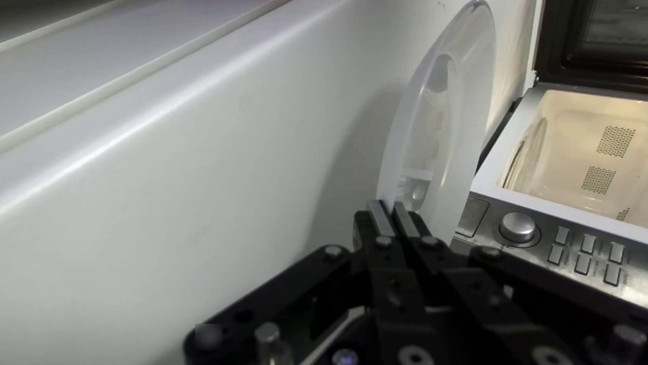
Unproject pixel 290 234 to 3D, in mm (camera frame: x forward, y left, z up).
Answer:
(202, 19, -30)

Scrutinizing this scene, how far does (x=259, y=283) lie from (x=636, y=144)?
0.718m

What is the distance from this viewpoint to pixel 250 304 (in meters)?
0.095

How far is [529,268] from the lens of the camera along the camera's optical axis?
11.4cm

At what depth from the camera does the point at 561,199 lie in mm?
742

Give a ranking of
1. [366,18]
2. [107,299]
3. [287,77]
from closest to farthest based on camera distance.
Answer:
[107,299] → [287,77] → [366,18]

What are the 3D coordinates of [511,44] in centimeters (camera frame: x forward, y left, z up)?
(49.7, -25.7, 19.0)

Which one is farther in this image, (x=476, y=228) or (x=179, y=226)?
(x=476, y=228)

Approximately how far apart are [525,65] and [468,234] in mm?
403

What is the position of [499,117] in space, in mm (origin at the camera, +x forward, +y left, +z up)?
(573, -277, 104)

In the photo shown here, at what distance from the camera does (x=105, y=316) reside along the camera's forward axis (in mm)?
125

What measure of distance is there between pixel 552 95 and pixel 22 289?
0.739m

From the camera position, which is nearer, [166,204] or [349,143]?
[166,204]

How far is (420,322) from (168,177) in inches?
3.86

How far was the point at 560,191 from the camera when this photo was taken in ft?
2.418

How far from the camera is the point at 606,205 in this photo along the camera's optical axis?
70.0cm

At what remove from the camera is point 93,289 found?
118mm

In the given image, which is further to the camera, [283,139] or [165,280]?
[283,139]

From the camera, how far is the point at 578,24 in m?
0.549

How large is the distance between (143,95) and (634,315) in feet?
0.534

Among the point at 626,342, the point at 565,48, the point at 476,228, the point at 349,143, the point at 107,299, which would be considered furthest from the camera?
the point at 565,48

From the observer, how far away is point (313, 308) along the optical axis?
106mm

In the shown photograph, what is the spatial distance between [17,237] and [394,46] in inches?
8.56
